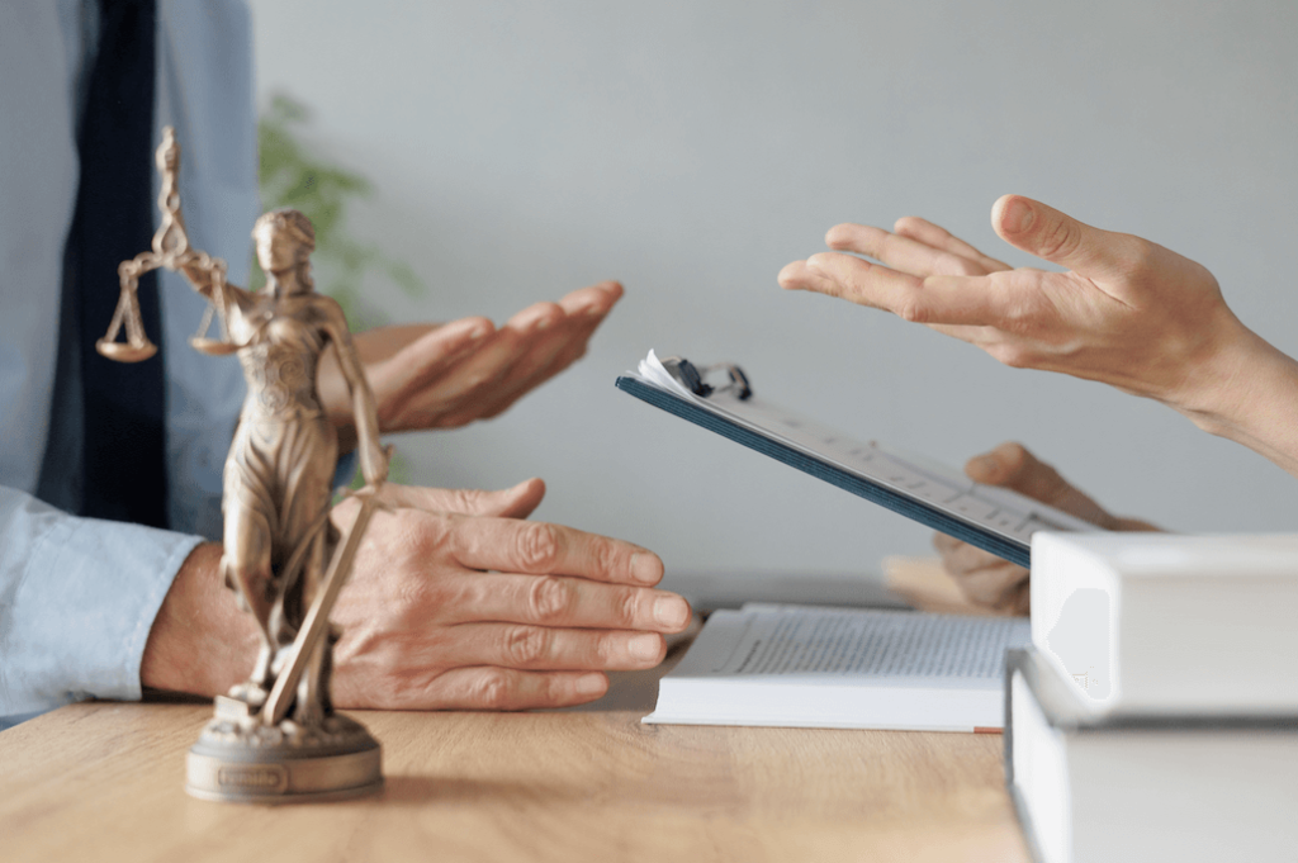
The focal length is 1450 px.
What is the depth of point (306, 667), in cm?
48.3
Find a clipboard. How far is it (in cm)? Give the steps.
Pixel: (851, 460)
Opposite edges: (625, 374), (1095, 530)
Size in the image = sqrt((1095 - 625)^2 + (530 - 374)^2) = 495 px
True size: about 21.4 cm
Distance from the camera = focal length * true size / size in the image = 1450 * 21.4 / 495 = 62.7 cm
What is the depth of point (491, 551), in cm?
63.8
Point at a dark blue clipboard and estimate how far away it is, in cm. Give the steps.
Pixel: (830, 473)
Opposite edges: (616, 383), (1026, 558)
Size in the image = sqrt((1026 - 616)^2 + (558 - 383)^2) = 446 px
True size: about 18.5 cm
Distance from the camera = focal length * true size / size in the image = 1450 * 18.5 / 446 = 60.1 cm
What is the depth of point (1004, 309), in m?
0.654
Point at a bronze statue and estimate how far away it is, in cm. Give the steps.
Pixel: (275, 507)
Opposite edges: (166, 128), (302, 793)
Size in the image = sqrt((302 - 166)^2 + (793 - 128)^2) = 679 px
True size: about 22.5 cm
Distance from the camera = focal length * true size / size in the image = 1450 * 22.5 / 679 = 48.0 cm
